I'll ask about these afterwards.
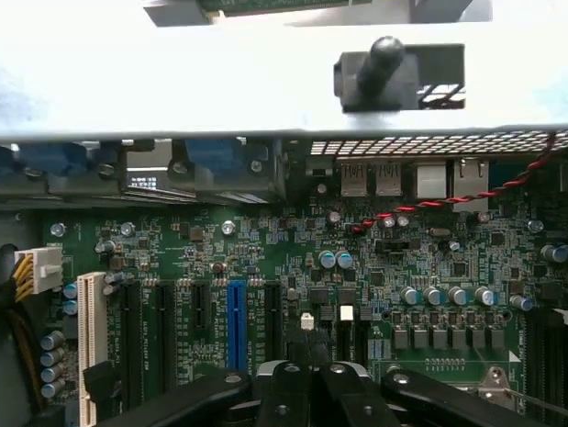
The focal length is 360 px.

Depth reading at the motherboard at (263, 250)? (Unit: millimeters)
around 205 millimetres
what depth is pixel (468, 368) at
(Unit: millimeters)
around 200 millimetres
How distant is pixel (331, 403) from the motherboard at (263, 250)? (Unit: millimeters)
around 123 millimetres
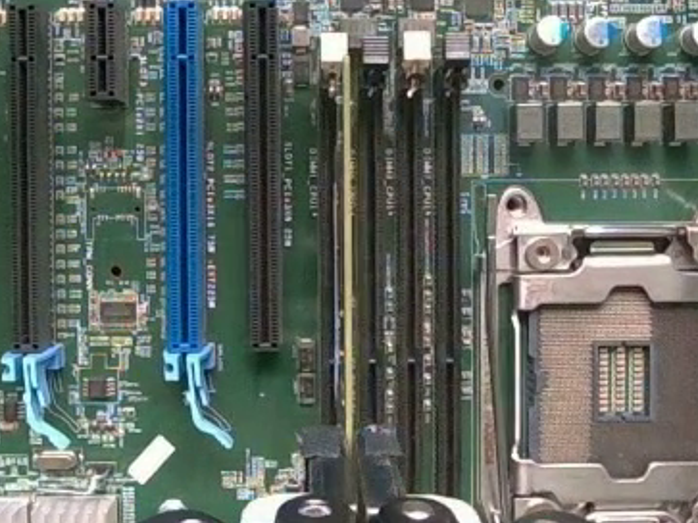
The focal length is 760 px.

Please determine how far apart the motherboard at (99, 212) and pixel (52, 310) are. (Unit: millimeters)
around 29 millimetres
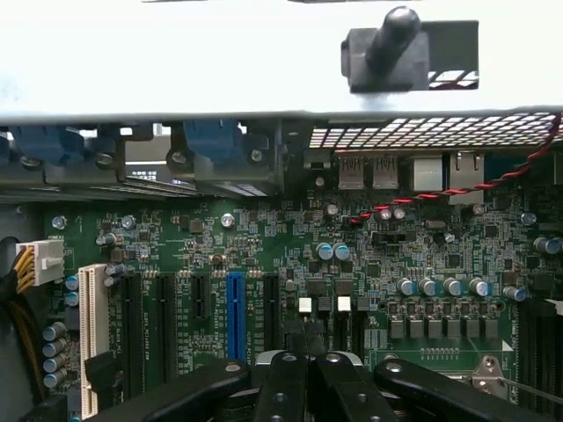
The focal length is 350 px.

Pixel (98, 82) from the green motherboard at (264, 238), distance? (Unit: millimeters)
around 155 millimetres
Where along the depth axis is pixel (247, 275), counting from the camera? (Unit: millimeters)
around 201 millimetres
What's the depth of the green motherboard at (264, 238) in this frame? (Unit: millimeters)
around 200 millimetres
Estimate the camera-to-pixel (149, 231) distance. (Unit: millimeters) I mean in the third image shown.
around 202 millimetres
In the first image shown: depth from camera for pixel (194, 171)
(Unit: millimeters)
around 97 millimetres
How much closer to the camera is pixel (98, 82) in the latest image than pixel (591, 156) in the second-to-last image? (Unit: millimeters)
155 millimetres
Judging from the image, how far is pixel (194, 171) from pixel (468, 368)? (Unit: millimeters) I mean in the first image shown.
around 191 millimetres
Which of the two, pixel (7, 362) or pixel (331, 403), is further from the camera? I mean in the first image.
pixel (7, 362)
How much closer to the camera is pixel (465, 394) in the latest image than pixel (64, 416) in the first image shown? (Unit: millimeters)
123 millimetres
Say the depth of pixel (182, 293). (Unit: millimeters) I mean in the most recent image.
around 202 millimetres
